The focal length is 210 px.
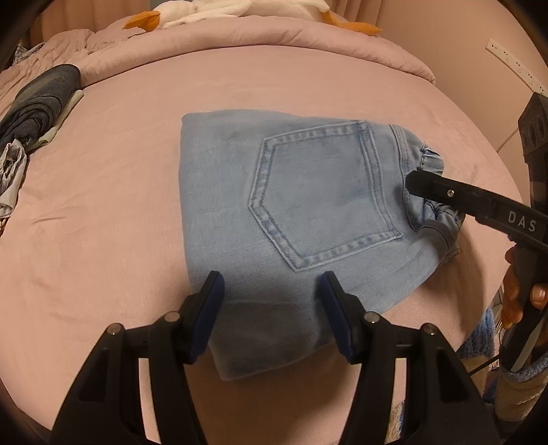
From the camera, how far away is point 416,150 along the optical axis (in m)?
0.147

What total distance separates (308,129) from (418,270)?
129 millimetres

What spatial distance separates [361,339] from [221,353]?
0.074 metres

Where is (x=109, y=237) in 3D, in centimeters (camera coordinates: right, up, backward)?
(-12.9, -1.2, -12.5)

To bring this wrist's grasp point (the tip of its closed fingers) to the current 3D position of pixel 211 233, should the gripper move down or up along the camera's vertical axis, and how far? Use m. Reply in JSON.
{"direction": "up", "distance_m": 0.028}

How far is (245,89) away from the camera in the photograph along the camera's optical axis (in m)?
0.247

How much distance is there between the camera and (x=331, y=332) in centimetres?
10.5

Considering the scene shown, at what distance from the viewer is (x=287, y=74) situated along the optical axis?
0.291 m

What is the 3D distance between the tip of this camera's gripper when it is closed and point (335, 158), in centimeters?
9.3

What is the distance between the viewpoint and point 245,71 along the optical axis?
282 mm

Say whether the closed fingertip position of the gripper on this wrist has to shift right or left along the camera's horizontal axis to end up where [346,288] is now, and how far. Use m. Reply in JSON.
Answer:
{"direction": "right", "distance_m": 0.044}

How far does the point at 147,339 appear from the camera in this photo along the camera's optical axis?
0.204ft

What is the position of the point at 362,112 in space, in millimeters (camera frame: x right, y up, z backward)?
(126, 158, -253)

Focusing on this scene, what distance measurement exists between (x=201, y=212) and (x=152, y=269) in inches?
2.04

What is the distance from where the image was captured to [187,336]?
6.5 cm

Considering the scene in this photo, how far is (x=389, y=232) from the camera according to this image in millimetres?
137

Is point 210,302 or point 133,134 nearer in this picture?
point 210,302

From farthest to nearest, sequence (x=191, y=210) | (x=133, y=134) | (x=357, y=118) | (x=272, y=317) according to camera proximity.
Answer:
1. (x=357, y=118)
2. (x=133, y=134)
3. (x=191, y=210)
4. (x=272, y=317)

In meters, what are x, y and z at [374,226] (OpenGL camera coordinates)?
(0.070, -0.003, -0.137)

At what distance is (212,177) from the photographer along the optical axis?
5.35 inches

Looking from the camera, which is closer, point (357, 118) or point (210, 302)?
point (210, 302)

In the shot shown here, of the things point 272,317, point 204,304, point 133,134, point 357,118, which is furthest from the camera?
point 357,118

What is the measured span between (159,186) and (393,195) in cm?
18.7

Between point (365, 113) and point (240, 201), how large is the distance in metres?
0.241

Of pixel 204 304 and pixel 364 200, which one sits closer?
pixel 204 304

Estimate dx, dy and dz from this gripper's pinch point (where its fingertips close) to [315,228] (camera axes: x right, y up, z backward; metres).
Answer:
(0.026, 0.031, -0.002)

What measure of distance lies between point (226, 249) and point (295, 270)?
4.3 cm
